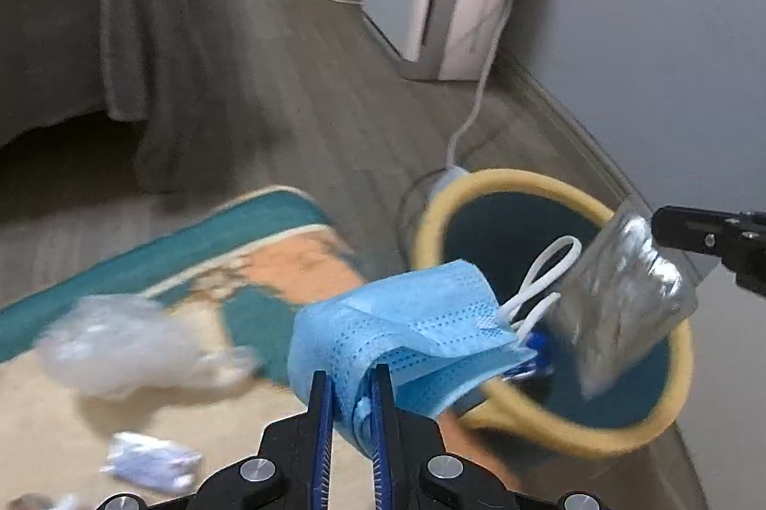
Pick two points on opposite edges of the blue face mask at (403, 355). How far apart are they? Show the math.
Physical size ≈ 4.5 cm
Edges: (361, 287), (438, 413)
Size in pixels = √((438 − 361)² + (413 − 287)²) = 148 px
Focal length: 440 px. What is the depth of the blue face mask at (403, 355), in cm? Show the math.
Depth = focal length × physical size / size in pixels = 440 × 4.5 / 148 = 13.4 cm
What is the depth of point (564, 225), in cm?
40.0
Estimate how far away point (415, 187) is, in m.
0.755
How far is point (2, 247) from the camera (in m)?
0.588
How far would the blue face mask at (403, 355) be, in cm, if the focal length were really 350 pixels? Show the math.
Depth = focal length × physical size / size in pixels = 350 × 4.5 / 148 = 10.6 cm
